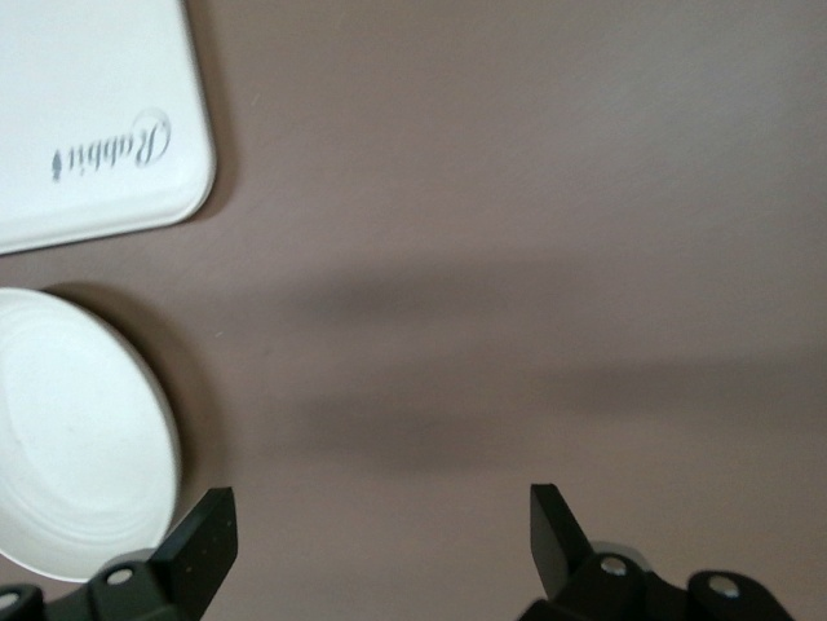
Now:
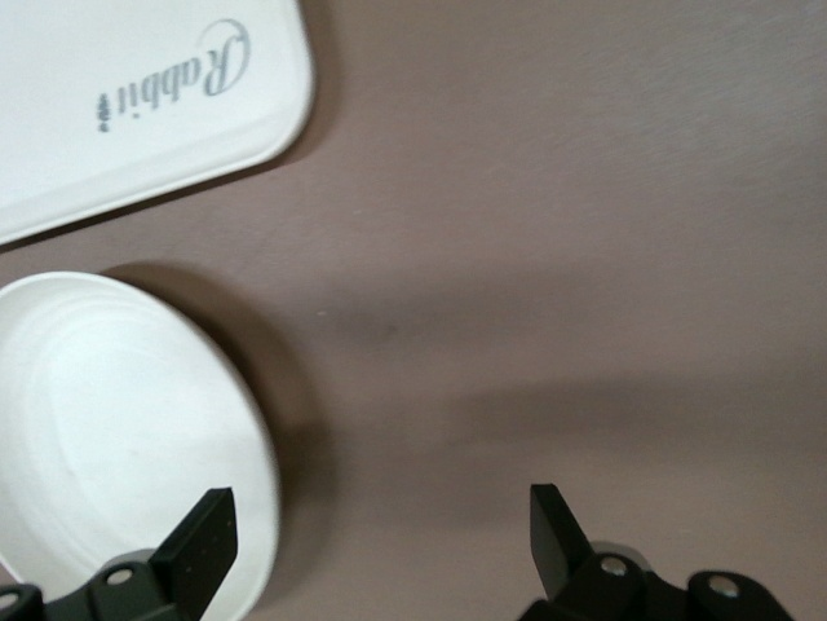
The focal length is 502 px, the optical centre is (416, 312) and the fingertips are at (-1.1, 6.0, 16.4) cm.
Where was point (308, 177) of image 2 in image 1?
[212, 233]
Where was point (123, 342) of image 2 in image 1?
[63, 342]
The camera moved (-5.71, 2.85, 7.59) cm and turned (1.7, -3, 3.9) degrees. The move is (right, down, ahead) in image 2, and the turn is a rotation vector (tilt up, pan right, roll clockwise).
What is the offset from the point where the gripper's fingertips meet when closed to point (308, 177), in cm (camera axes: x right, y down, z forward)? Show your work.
Same point in image 1: (212, 233)
Lens distortion: small
Without the rotation = (212, 233) rotated by (-1.7, 3, -3.9) degrees = (238, 262)
Disparity in y = 262 - 177 = 85 px
Pixels from centre = 262 - 312 = -50 px
Depth = (focal length * move down - pixels from centre * move ahead) / disparity = (502 * 2.85 - (-50) * 7.59) / 85 = (1430.7 - (-379.5)) / 85 = 1810.2 / 85 = 21.3 cm
Right of the camera = (x - centre x) * depth / focal length = (308 - 416) * 21.3 / 502 = -4.6 cm
Down from the camera = (y - centre y) * depth / focal length = (177 - 312) * 21.3 / 502 = -5.7 cm
From the fingertips = (right, down, depth) - fingertips = (-4.6, -5.7, 21.3) - (-1.1, 6.0, 16.4) = (-3.5, -11.7, 4.9) cm
Between the fingers? no
